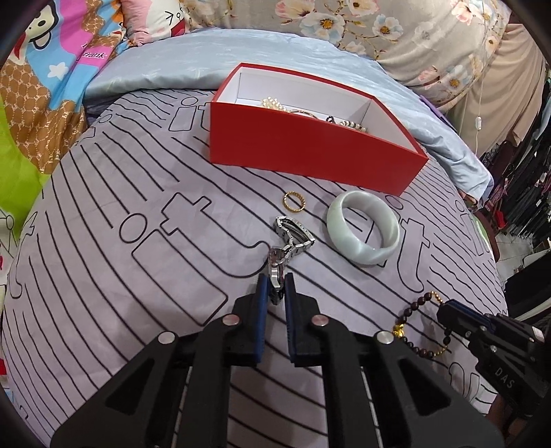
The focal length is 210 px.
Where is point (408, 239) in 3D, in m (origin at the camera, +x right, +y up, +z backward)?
(0.143, -0.017, -0.195)

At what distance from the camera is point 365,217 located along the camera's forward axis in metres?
0.201

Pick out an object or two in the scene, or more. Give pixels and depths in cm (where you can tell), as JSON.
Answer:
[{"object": "pale green bangle", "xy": [363, 232]}, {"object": "bed sheet", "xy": [138, 193], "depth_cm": 15.7}, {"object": "silver watch", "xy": [287, 241], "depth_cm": 16.1}, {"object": "small gold ring", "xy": [293, 201]}, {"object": "open red box", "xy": [310, 151], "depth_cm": 18.5}]

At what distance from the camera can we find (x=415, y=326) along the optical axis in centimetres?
14.2

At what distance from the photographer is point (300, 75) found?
0.879 ft

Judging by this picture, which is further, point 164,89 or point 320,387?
point 164,89

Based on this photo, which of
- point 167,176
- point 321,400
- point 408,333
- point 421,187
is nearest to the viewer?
point 321,400

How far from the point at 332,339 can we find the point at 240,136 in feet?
0.547

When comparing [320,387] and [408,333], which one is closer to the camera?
[320,387]

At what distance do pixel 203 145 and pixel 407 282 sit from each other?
0.823ft

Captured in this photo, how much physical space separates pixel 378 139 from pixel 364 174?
0.149 ft

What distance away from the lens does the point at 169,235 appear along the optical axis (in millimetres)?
144

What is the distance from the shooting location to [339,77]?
1.401 feet

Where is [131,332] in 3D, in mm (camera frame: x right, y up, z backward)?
(-92, -70, -100)

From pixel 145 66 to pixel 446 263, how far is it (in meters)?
0.612

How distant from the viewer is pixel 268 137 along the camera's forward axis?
0.570ft

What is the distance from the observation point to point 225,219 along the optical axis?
0.164 meters

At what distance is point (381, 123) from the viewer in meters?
0.270
